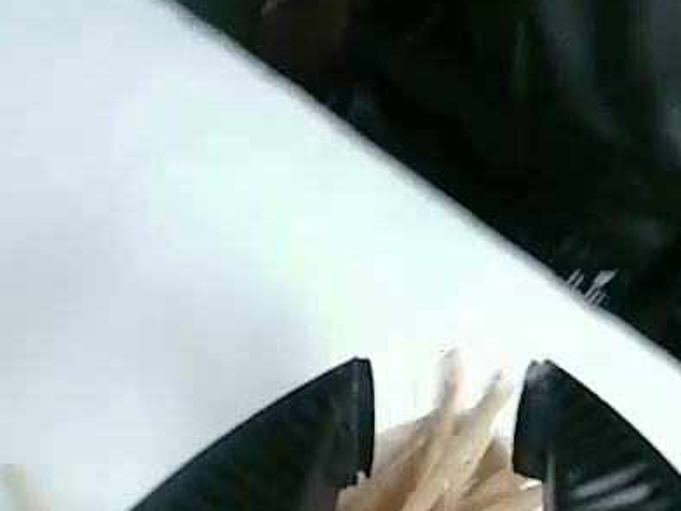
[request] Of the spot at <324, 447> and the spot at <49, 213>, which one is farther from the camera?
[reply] the spot at <49, 213>
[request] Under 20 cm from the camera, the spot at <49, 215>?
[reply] no
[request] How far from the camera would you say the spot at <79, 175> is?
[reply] about 43.5 cm
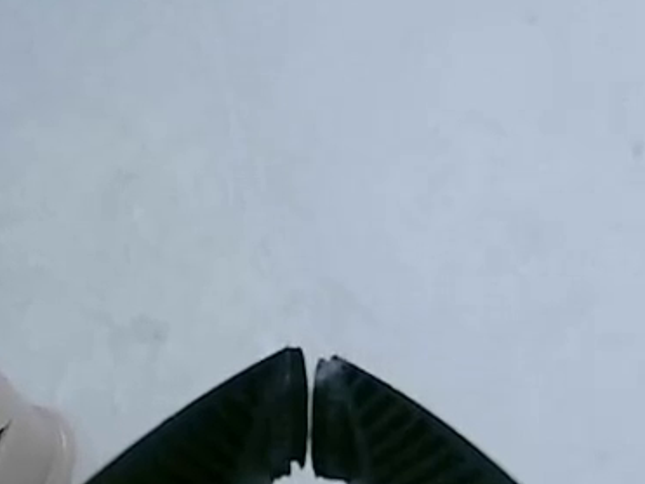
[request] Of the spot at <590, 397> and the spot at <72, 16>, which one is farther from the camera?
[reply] the spot at <72, 16>
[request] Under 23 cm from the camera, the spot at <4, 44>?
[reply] no
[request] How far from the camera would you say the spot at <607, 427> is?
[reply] about 25.1 cm
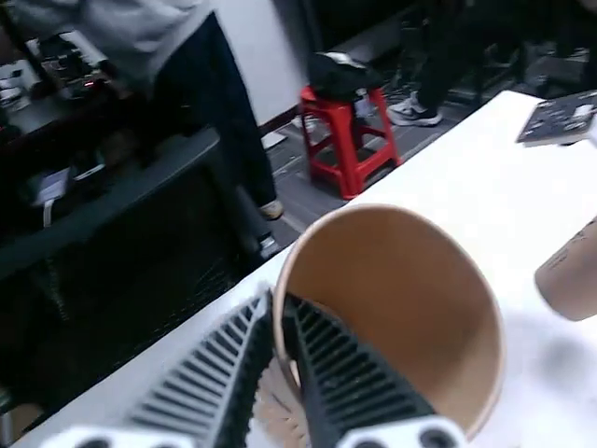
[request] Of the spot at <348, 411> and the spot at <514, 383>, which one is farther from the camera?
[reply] the spot at <514, 383>
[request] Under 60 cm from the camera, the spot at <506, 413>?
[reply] yes
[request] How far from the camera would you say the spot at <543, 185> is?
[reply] about 47.8 cm
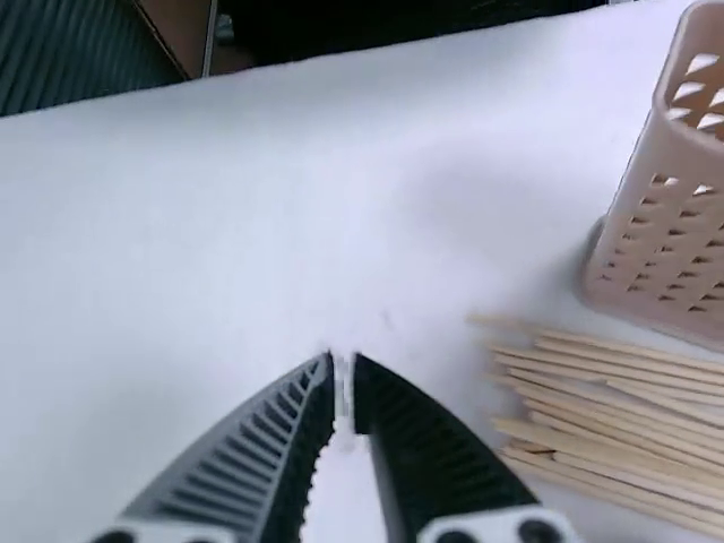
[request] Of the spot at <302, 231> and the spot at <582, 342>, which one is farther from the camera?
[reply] the spot at <302, 231>
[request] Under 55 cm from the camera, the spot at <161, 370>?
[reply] yes
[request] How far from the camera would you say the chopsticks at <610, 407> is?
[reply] about 27.2 cm
